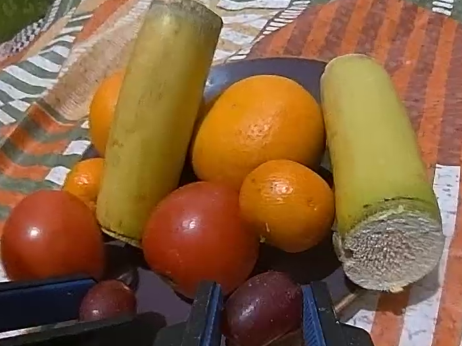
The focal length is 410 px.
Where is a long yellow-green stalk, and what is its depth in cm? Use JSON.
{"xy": [388, 216], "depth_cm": 11.6}
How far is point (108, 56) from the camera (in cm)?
32.8
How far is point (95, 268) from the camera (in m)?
0.16
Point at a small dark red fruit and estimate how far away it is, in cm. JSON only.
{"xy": [110, 299], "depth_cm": 13.4}
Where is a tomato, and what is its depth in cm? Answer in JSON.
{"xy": [52, 234], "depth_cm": 14.3}
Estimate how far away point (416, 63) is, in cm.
26.6
